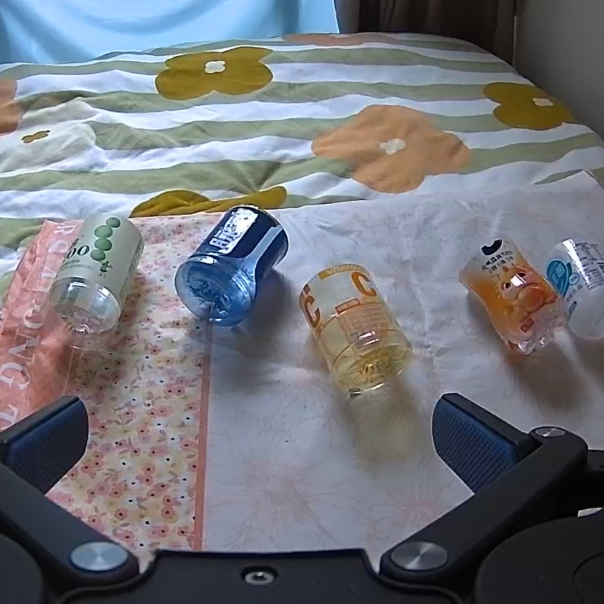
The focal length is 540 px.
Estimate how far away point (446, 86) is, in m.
1.115
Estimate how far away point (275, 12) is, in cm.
155.0
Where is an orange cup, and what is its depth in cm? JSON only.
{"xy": [513, 295], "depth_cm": 38.0}
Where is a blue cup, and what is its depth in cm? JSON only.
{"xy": [231, 265], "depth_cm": 40.8}
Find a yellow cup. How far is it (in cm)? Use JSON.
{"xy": [356, 329], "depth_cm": 36.5}
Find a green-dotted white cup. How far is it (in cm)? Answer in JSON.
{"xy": [94, 273], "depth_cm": 41.0}
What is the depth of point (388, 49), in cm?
121.7
